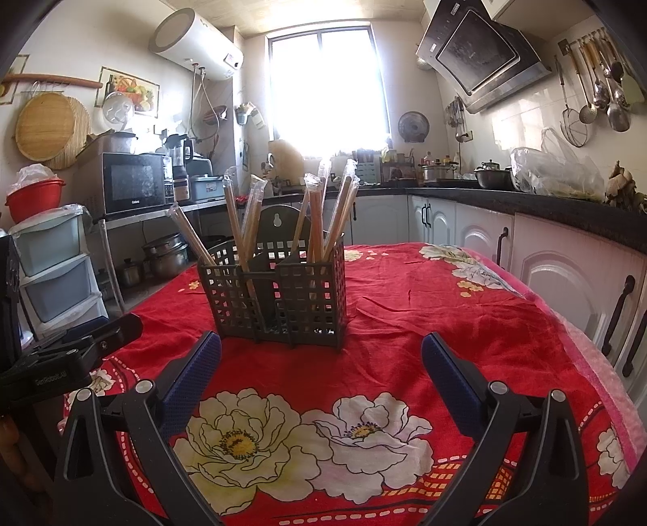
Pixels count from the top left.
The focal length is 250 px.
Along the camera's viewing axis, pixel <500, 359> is 19.8 centimetres out.
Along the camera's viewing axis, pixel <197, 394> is 8.0 centimetres out.
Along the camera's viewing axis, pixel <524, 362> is 18.0 centimetres out.
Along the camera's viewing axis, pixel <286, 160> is 213.7 centimetres out.
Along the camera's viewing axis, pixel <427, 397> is 18.1 centimetres out.
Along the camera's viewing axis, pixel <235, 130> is 186.5 centimetres out.
